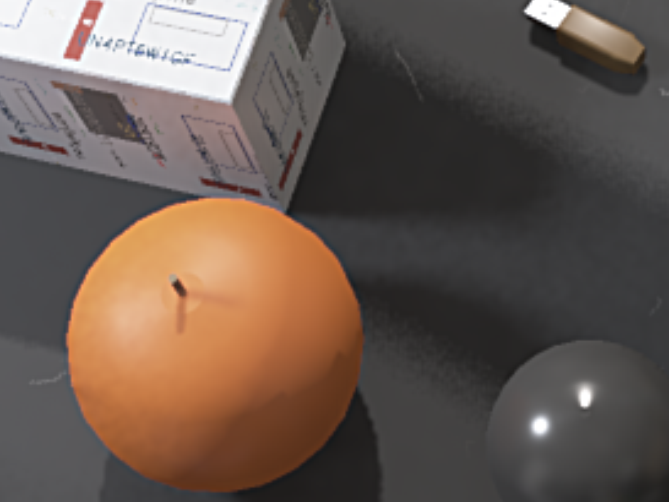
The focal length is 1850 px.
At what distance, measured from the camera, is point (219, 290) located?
0.488 meters

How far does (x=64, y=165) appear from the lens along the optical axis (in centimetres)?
59.7

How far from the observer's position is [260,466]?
50.0 centimetres

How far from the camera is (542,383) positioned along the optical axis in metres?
0.484

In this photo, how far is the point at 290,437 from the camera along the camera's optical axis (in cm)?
49.7

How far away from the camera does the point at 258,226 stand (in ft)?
1.648

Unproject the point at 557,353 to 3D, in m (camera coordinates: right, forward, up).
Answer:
(0.059, 0.492, -0.027)

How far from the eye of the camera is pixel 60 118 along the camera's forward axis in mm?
561

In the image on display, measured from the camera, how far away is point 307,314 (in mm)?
493

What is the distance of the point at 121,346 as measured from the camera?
490 millimetres
